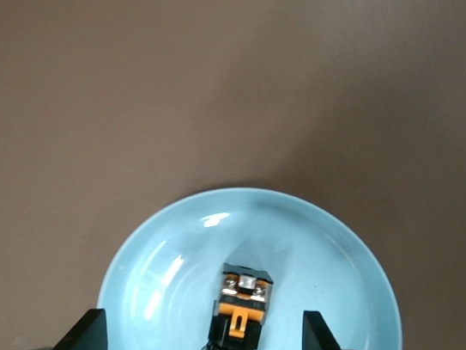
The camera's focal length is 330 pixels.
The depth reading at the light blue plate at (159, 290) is 22 centimeters.
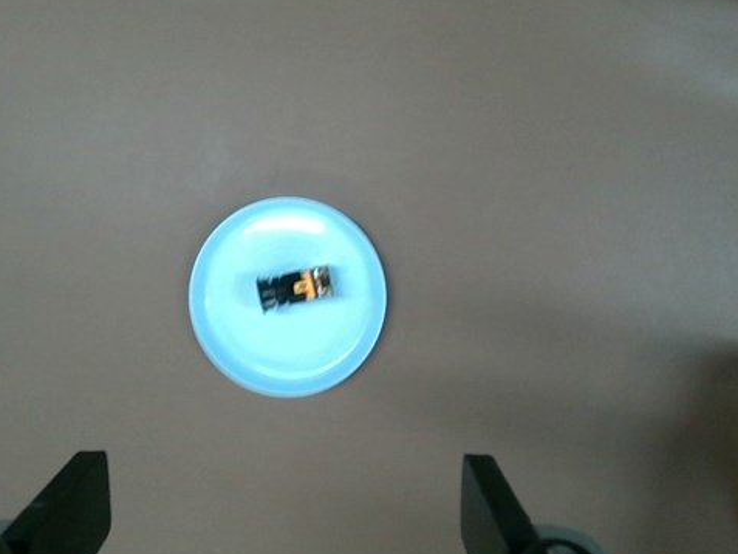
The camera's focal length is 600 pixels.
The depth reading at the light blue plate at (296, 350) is 57 centimeters.
